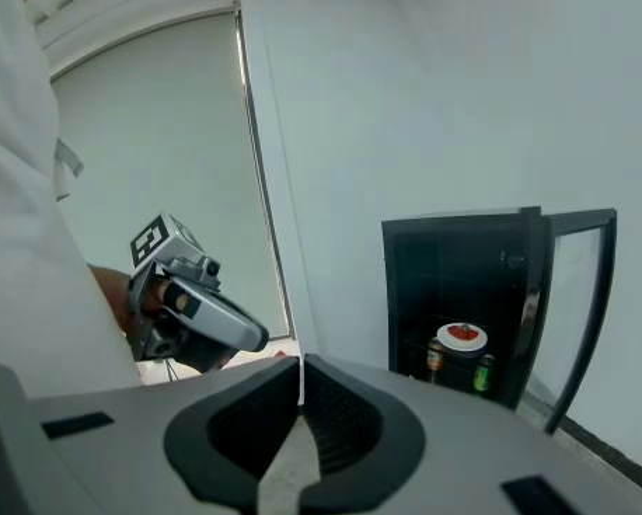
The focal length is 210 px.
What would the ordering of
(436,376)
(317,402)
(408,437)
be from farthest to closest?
(436,376) > (317,402) > (408,437)

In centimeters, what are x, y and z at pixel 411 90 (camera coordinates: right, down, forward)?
(40.3, -72.6, 74.9)

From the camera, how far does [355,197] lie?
837mm

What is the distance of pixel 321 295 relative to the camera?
919 mm

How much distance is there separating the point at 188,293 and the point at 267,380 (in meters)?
0.133

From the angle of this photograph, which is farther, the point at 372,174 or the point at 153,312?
the point at 372,174

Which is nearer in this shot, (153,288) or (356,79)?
(153,288)

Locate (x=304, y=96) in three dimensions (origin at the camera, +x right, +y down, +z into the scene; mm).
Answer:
(-58, -638, 717)

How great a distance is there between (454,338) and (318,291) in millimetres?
550

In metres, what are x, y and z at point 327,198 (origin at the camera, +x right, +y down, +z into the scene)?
(0.026, -0.234, 0.824)

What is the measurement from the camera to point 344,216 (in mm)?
850

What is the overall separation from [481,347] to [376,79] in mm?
1062

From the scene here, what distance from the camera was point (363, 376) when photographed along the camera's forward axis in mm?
82

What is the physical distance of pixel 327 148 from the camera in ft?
2.550

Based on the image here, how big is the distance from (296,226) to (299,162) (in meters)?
0.254

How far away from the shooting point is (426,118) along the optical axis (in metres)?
0.779

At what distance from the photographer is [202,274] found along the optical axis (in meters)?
0.206

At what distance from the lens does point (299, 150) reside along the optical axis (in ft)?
2.513

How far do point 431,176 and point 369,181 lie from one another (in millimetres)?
289

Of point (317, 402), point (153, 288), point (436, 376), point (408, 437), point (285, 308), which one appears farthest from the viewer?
point (285, 308)

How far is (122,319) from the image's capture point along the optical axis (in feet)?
0.613

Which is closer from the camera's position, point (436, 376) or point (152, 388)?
point (152, 388)

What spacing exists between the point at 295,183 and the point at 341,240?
29.8cm
